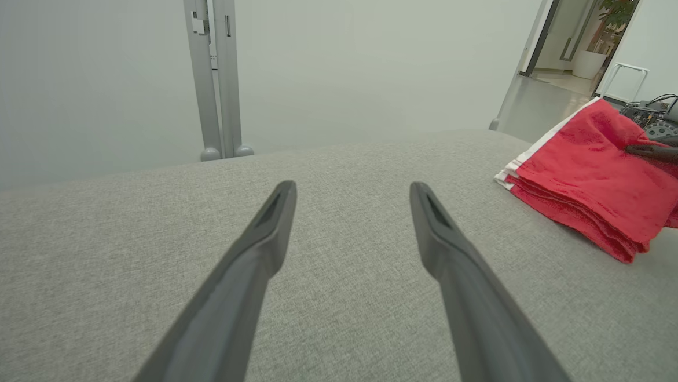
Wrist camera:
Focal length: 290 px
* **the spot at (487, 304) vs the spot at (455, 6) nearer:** The spot at (487, 304).
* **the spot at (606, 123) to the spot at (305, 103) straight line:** 0.534 metres.
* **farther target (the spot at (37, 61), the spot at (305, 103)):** The spot at (305, 103).
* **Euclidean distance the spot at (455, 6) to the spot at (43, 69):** 0.880 metres.
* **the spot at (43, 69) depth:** 0.415 metres.
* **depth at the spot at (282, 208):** 0.090 metres.
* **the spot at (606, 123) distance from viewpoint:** 0.313 metres.
